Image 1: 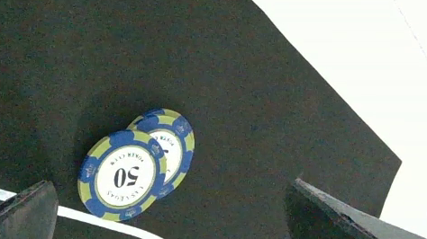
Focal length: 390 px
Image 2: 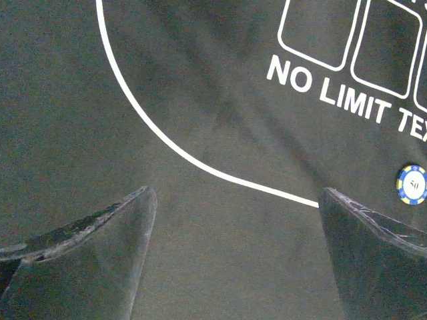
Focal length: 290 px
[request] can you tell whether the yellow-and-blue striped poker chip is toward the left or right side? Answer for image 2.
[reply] Right.
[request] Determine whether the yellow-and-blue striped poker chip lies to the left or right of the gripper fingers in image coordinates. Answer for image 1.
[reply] Left.
